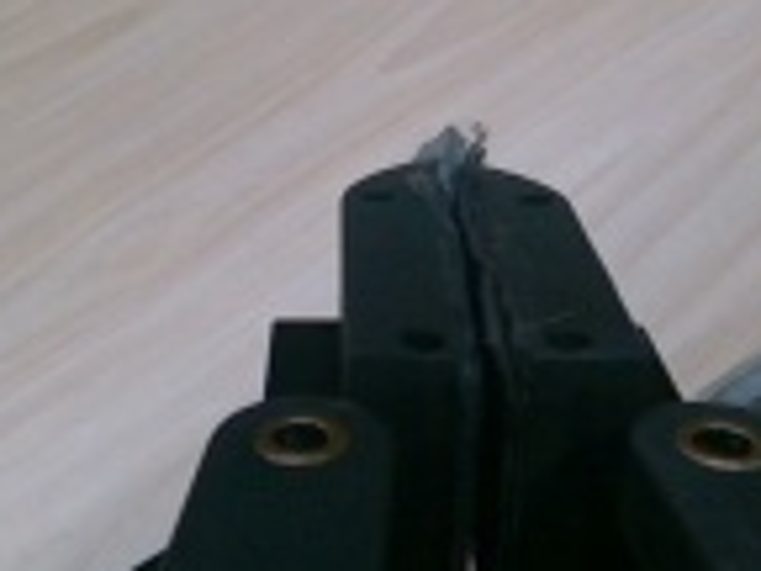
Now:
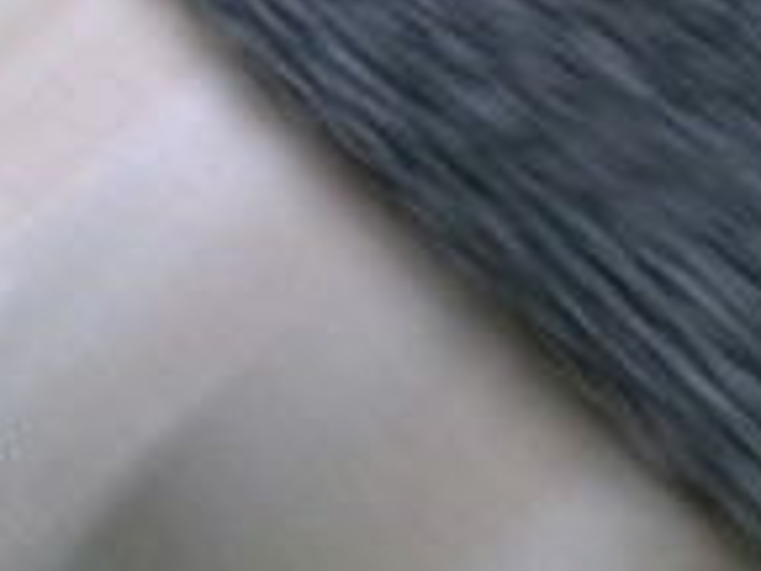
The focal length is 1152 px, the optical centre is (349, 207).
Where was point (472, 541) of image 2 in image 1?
out of view
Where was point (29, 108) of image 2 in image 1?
out of view
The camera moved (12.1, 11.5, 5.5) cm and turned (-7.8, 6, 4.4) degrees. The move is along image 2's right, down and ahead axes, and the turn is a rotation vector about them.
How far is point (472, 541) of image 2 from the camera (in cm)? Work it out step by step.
Match in image 1: out of view, so can't triangulate
Depth ≈ 11.4 cm
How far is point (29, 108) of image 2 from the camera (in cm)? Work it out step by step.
Match in image 1: out of view, so can't triangulate
Depth ≈ 13.6 cm
